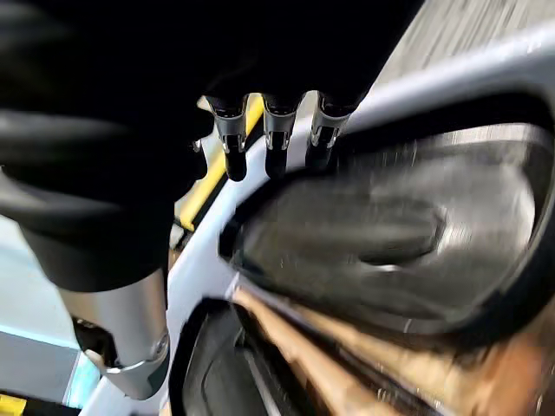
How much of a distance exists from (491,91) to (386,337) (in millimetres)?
145

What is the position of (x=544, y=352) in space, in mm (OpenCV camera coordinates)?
(109, 51, 104)

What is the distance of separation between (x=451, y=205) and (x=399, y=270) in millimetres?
47

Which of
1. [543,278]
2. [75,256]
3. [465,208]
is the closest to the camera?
[75,256]

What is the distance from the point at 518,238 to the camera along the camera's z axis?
129 mm

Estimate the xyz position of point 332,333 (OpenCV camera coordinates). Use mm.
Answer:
(40, 67, 162)

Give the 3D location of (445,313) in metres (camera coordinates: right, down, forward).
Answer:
(0.086, 0.044, 0.131)

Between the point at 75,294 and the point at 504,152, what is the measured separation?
20.6cm

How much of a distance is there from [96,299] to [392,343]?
0.445 feet

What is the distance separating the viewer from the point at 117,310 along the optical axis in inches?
2.94

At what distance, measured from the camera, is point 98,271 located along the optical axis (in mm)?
65

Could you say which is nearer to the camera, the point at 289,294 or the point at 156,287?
the point at 156,287

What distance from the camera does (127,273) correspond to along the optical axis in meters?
0.07

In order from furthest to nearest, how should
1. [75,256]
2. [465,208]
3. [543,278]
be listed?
[465,208]
[543,278]
[75,256]

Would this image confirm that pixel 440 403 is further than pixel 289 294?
No

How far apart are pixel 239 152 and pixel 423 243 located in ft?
0.38

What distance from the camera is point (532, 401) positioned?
99mm

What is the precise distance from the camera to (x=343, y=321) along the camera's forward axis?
0.535 ft

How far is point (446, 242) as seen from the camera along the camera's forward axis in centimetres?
15.0

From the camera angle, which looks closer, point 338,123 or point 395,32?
point 395,32

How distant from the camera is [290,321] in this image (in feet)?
0.60

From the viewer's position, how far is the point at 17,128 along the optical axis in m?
0.04

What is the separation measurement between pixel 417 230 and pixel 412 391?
85 millimetres
